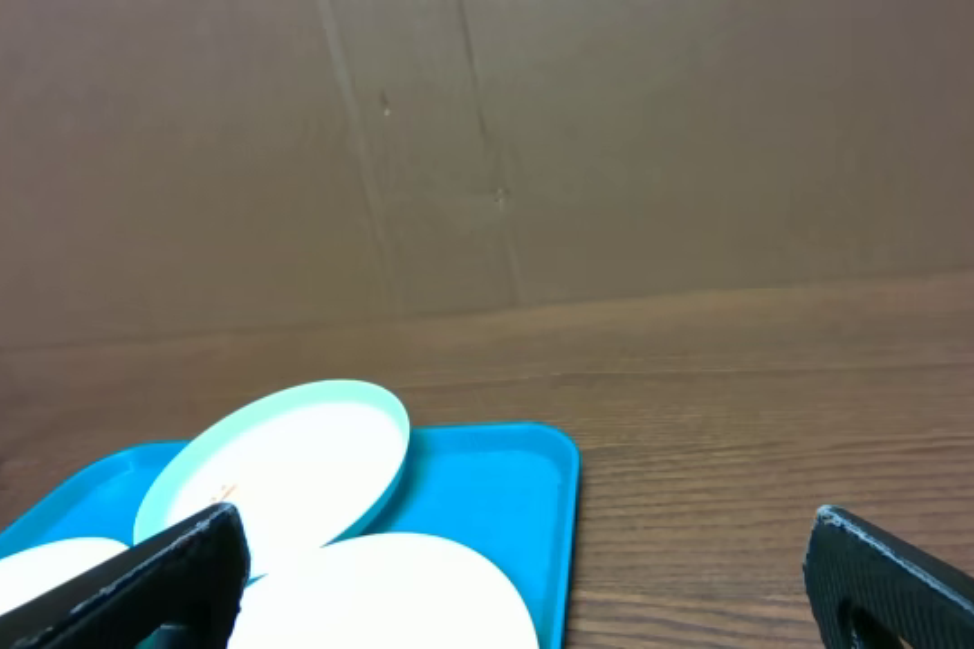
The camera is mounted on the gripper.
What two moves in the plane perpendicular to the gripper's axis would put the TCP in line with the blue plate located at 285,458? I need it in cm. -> Go 18.4cm to the left and 20.9cm down.
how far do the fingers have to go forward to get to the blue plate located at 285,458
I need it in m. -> 0.290m from the fingertips.
